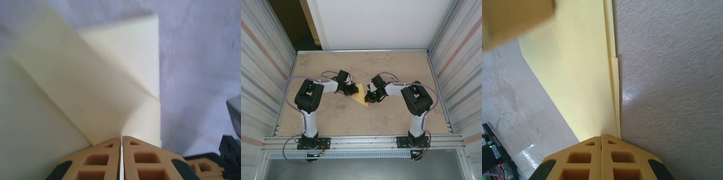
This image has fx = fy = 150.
Check whether the paper @ 584,67 lies at a greater depth than the spot at 661,58.
Yes
Estimate the distance from the camera to the spot at 523,109. Report lengths in millimetres. Roughly is fine.
The depth at the spot at 523,109 is 175 mm.
Given the spot at 617,154 and the spot at 498,56, return the one closer to the camera.
Comparing the spot at 617,154 with the spot at 498,56, the nearer to the camera is the spot at 617,154.
What distance separates the spot at 548,87 from the camera? Report lengths in millimetres. Roughly is fine.
The photo places the spot at 548,87 at a depth of 119 mm.
